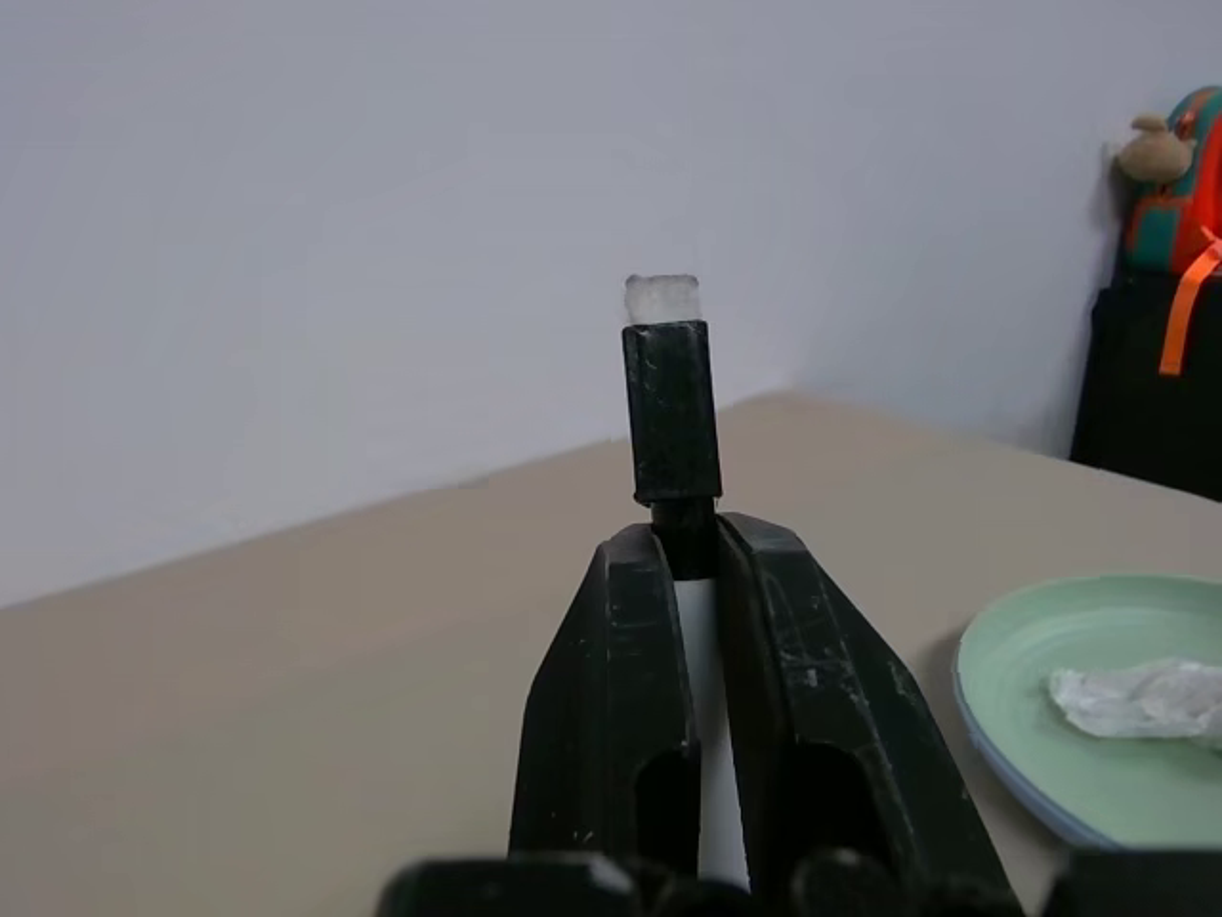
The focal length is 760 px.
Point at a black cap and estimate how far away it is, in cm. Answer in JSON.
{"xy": [673, 411], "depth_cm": 9.6}
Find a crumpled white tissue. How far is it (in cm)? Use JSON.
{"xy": [1142, 698], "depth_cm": 30.6}
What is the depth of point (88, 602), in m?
0.459
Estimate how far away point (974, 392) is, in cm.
93.8
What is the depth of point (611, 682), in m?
0.065
